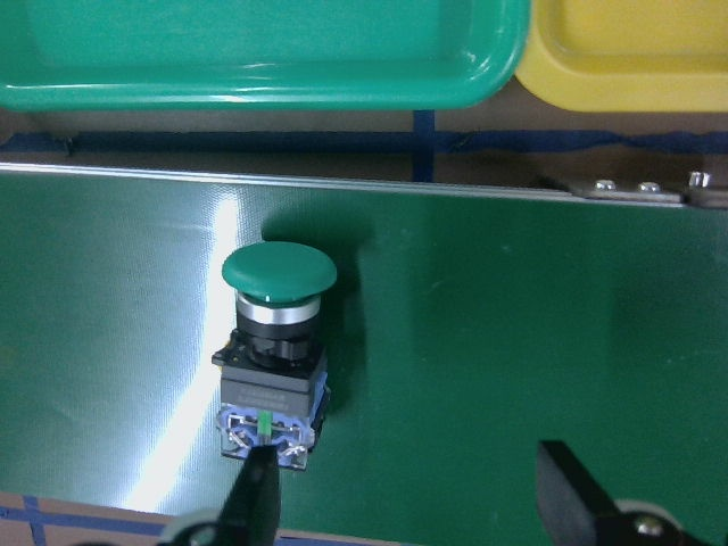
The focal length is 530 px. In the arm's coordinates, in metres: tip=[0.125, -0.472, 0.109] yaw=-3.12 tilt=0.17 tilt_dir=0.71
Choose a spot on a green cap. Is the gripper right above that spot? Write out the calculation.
Green cap: pixel (271, 272)
Where the gripper would land: (412, 395)
Error right in the picture ≈ -0.044 m
Error up in the picture ≈ 0.055 m
Picture right, in the arm's axes = (cos(yaw), sin(yaw)) = (cos(-3.12), sin(-3.12)) = (-1.000, -0.022)
Picture up, in the arm's axes = (-sin(yaw), cos(yaw)) = (0.022, -1.000)
Move = error right × picture right + error up × picture up = -0.044 × (-1.000, -0.022) + 0.055 × (0.022, -1.000) = (0.045, -0.054) m
Target = tip + move = (0.125, -0.472) + (0.045, -0.054) = (0.170, -0.526) m
Length of the move = √(0.045² + (-0.054)²) = 0.070 m
Lined up (within 0.02 m)? 0.070 ≥ 0.02, so no
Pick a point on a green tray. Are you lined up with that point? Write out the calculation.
Green tray: pixel (82, 54)
Where the gripper would land: (412, 395)
Error right in the picture ≈ -0.160 m
Error up in the picture ≈ 0.142 m
Picture right, in the arm's axes = (cos(yaw), sin(yaw)) = (cos(-3.12), sin(-3.12)) = (-1.000, -0.022)
Picture up, in the arm's axes = (-sin(yaw), cos(yaw)) = (0.022, -1.000)
Move = error right × picture right + error up × picture up = -0.160 × (-1.000, -0.022) + 0.142 × (0.022, -1.000) = (0.163, -0.138) m
Target = tip + move = (0.125, -0.472) + (0.163, -0.138) = (0.288, -0.610) m
Length of the move = √(0.163² + (-0.138)²) = 0.214 m
Lined up (within 0.02 m)? 0.214 ≥ 0.02, so no
